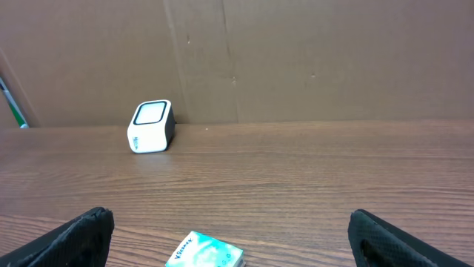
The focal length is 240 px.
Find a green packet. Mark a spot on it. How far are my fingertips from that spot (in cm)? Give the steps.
Where the fingertips would meet: pixel (234, 220), depth ≈ 9.5 cm
Green packet: pixel (201, 251), depth ≈ 26.5 cm
Ahead = object depth - fingertip depth = 26.5 - 9.5 = 17.0 cm
Right of the fingertips ≈ -3.6 cm
Down from the fingertips ≈ 9.7 cm
Distance = √(ahead² + right² + down²) = √(17.0² + (-3.6)² + 9.7²) = 19.9 cm
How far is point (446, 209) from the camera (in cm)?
30.9
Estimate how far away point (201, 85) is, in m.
0.639
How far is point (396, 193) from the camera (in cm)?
34.5
